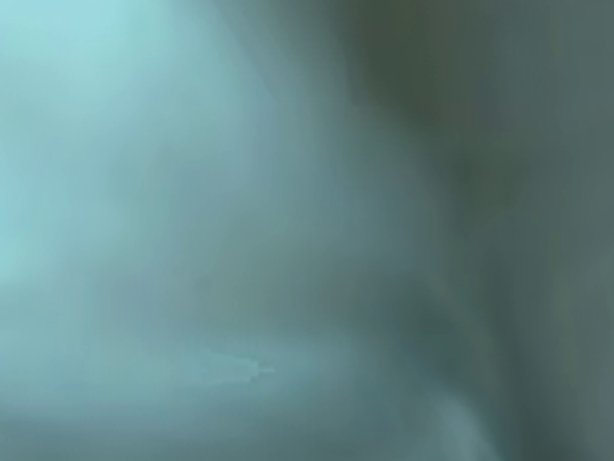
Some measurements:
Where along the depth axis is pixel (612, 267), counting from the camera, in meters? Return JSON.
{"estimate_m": 0.167}

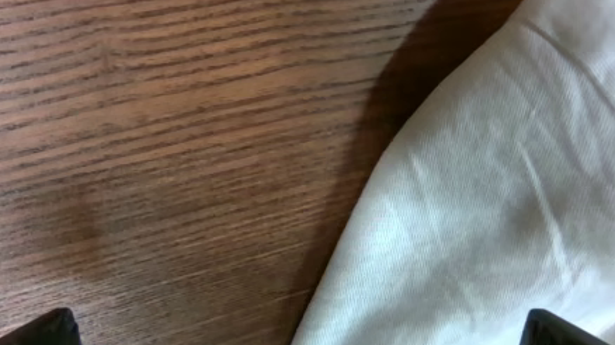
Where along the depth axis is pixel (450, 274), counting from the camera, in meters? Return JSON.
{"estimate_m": 0.134}

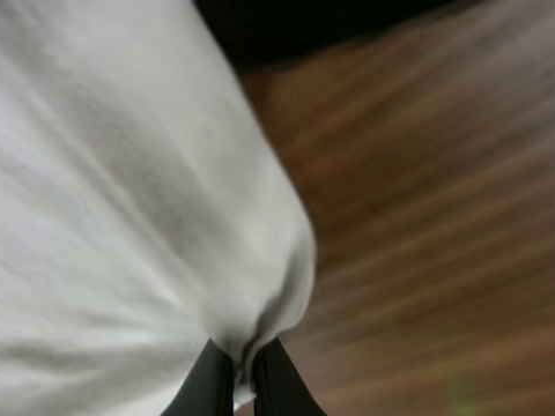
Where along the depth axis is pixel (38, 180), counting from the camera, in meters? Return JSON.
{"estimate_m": 0.070}

